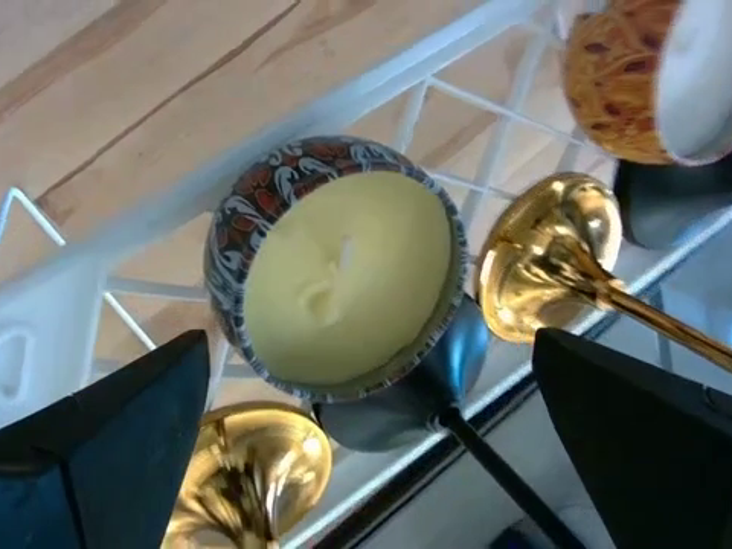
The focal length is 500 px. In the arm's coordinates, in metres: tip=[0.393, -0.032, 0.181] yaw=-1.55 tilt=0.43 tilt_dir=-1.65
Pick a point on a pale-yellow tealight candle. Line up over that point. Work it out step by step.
Pale-yellow tealight candle: pixel (348, 272)
Where the gripper would land: (350, 324)
Error right in the image ≈ -0.001 m
Error up in the image ≈ 0.014 m
Image right, in the arm's axes = (cos(yaw), sin(yaw)) = (cos(-1.55), sin(-1.55)) = (0.021, -1.000)
Image up, in the arm's axes = (-sin(yaw), cos(yaw)) = (1.000, 0.021)
Move = error right × image right + error up × image up = -0.001 × (0.021, -1.000) + 0.014 × (1.000, 0.021) = (0.014, 0.001) m
New position = tip + move = (0.393, -0.032) + (0.014, 0.001) = (0.407, -0.031) m
Distance to move = √(0.014² + 0.001²) = 0.014 m
Lined up before moving (within 0.02 m)? 0.014 < 0.02, so yes
